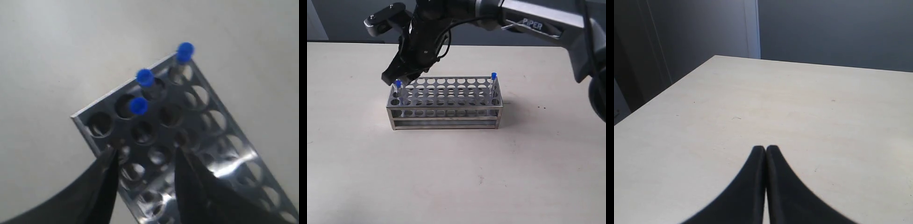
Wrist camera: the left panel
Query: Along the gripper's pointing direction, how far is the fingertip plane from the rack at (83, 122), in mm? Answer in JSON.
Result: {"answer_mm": 63}
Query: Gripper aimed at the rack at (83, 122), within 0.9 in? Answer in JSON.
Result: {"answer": false}
